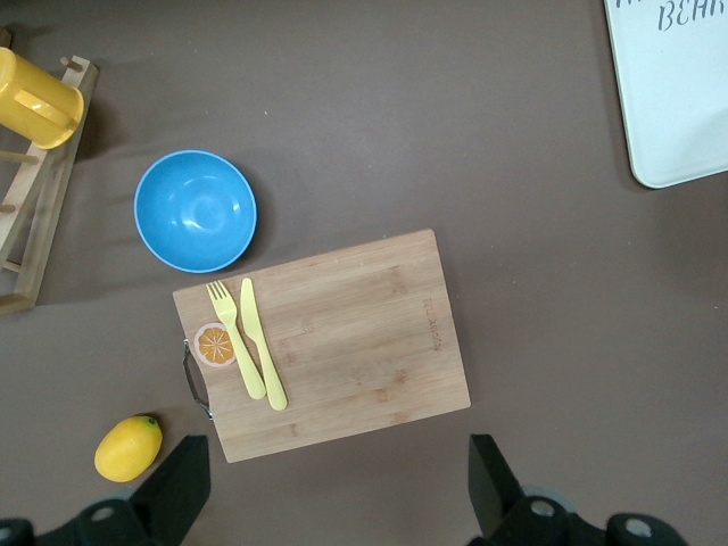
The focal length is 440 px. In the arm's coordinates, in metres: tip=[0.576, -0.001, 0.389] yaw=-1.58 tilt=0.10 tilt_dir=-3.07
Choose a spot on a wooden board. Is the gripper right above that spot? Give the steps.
Wooden board: pixel (357, 317)
Going straight down, the gripper lands at: (356, 271)
Gap right in the picture ≈ 0.000 m
Gap up in the picture ≈ -0.058 m
Picture right, in the arm's axes = (cos(yaw), sin(yaw)) = (cos(-1.58), sin(-1.58)) = (-0.009, -1.000)
Picture up, in the arm's axes = (-sin(yaw), cos(yaw)) = (1.000, -0.009)
Move = gap right × picture right + gap up × picture up = 0.000 × (-0.009, -1.000) + (-0.058) × (1.000, -0.009) = (-0.058, 0.001) m
Goal = tip + move = (0.576, -0.001) + (-0.058, 0.001) = (0.518, 0.000) m
Length of the move = √((-0.058)² + 0.001²) = 0.058 m
Lined up (within 0.02 m)? 0.058 ≥ 0.02, so no
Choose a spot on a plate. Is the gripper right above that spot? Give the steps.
Plate: pixel (196, 211)
Going straight down, the gripper lands at: (356, 271)
Gap right in the picture ≈ -0.187 m
Gap up in the picture ≈ 0.077 m
Picture right, in the arm's axes = (cos(yaw), sin(yaw)) = (cos(-1.58), sin(-1.58)) = (-0.009, -1.000)
Picture up, in the arm's axes = (-sin(yaw), cos(yaw)) = (1.000, -0.009)
Move = gap right × picture right + gap up × picture up = -0.187 × (-0.009, -1.000) + 0.077 × (1.000, -0.009) = (0.079, 0.186) m
Goal = tip + move = (0.576, -0.001) + (0.079, 0.186) = (0.655, 0.185) m
Length of the move = √(0.079² + 0.186²) = 0.202 m
Lined up (within 0.02 m)? 0.202 ≥ 0.02, so no
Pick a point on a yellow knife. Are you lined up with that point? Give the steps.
Yellow knife: pixel (248, 307)
Going straight down, the gripper lands at: (356, 271)
Gap right in the picture ≈ -0.133 m
Gap up in the picture ≈ -0.041 m
Picture right, in the arm's axes = (cos(yaw), sin(yaw)) = (cos(-1.58), sin(-1.58)) = (-0.009, -1.000)
Picture up, in the arm's axes = (-sin(yaw), cos(yaw)) = (1.000, -0.009)
Move = gap right × picture right + gap up × picture up = -0.133 × (-0.009, -1.000) + (-0.041) × (1.000, -0.009) = (-0.040, 0.133) m
Goal = tip + move = (0.576, -0.001) + (-0.040, 0.133) = (0.536, 0.132) m
Length of the move = √((-0.040)² + 0.133²) = 0.139 m
Lined up (within 0.02 m)? 0.139 ≥ 0.02, so no
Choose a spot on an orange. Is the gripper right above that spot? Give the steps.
Orange: pixel (213, 346)
Going straight down, the gripper lands at: (356, 271)
Gap right in the picture ≈ -0.179 m
Gap up in the picture ≈ -0.089 m
Picture right, in the arm's axes = (cos(yaw), sin(yaw)) = (cos(-1.58), sin(-1.58)) = (-0.009, -1.000)
Picture up, in the arm's axes = (-sin(yaw), cos(yaw)) = (1.000, -0.009)
Move = gap right × picture right + gap up × picture up = -0.179 × (-0.009, -1.000) + (-0.089) × (1.000, -0.009) = (-0.087, 0.180) m
Goal = tip + move = (0.576, -0.001) + (-0.087, 0.180) = (0.489, 0.179) m
Length of the move = √((-0.087)² + 0.180²) = 0.200 m
Lined up (within 0.02 m)? 0.200 ≥ 0.02, so no
